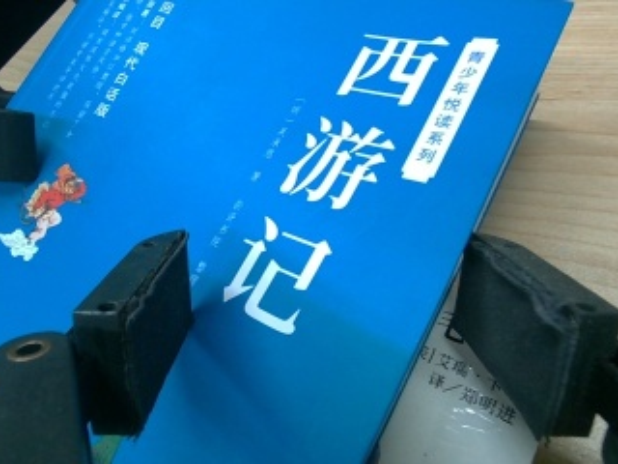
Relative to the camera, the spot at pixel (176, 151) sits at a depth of 4.6 in.
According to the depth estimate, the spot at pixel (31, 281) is 4.9 in from the camera.
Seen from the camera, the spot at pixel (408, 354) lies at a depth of 3.1 in.
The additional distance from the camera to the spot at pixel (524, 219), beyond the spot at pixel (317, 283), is 1.7 in.
